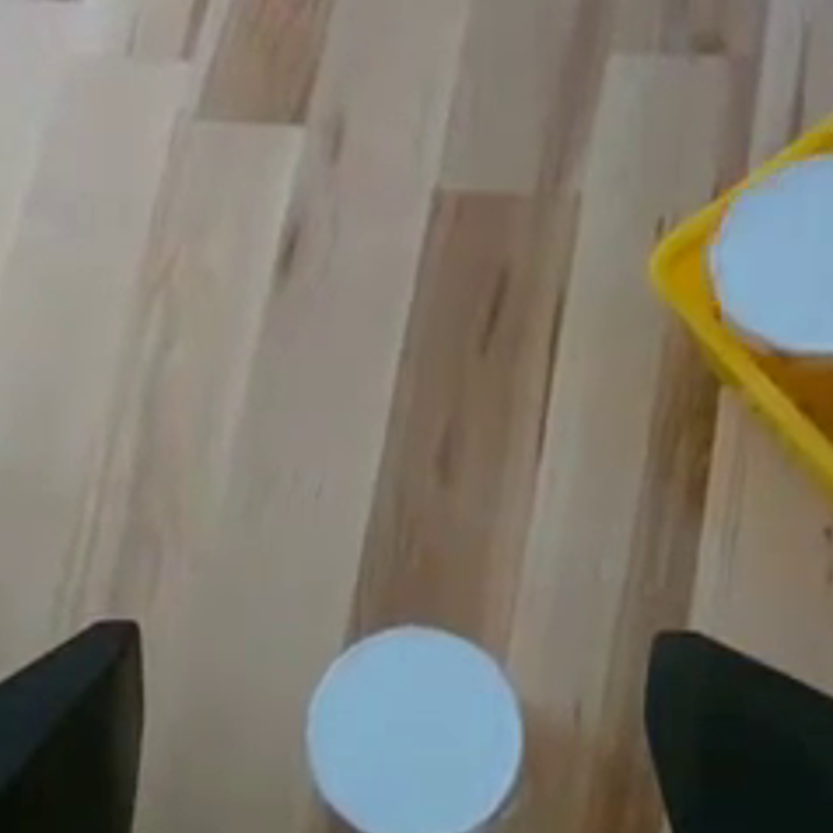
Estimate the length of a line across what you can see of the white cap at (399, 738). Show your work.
Real span ~ 4.4 cm
Endpoints: (309, 738), (523, 738)
Span in pixels = 523 - 309 = 214 px
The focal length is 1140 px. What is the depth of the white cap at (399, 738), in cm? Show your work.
Depth = focal length * real span / span in pixels = 1140 * 4.4 / 214 = 23.4 cm
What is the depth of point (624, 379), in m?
0.309
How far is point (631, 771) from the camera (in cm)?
28.2
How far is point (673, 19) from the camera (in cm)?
33.5
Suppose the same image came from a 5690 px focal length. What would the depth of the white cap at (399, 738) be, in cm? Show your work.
Depth = focal length * real span / span in pixels = 5690 * 4.4 / 214 = 117.0 cm
